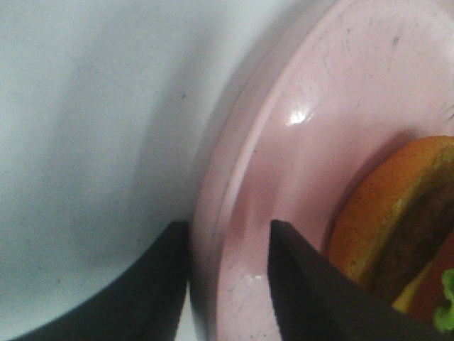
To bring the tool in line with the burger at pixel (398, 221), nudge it right.
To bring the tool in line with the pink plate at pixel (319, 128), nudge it right.
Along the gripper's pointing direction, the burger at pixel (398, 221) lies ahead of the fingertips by 1.7 centimeters.
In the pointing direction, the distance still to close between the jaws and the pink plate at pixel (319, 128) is 2.8 centimeters.
